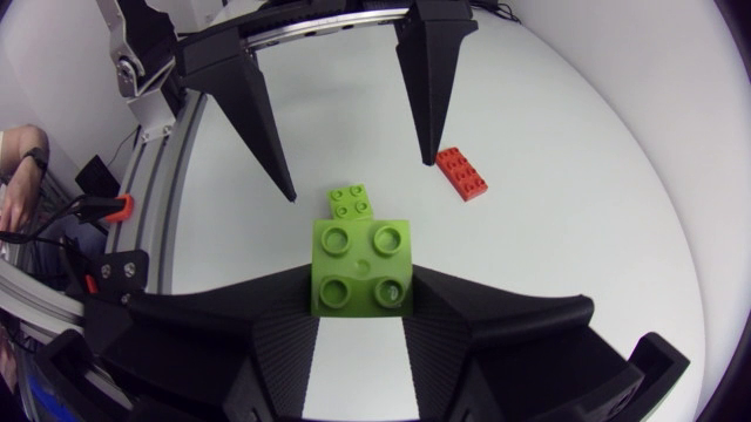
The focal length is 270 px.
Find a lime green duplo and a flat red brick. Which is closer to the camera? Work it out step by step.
Lime green duplo: at (360, 269), depth ≈ 8.2 cm
Flat red brick: at (461, 172), depth ≈ 26.8 cm
Depths: 8.2 < 26.8
Closer: lime green duplo
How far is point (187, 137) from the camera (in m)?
0.28
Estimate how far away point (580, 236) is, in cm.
24.3
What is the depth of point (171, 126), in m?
0.26
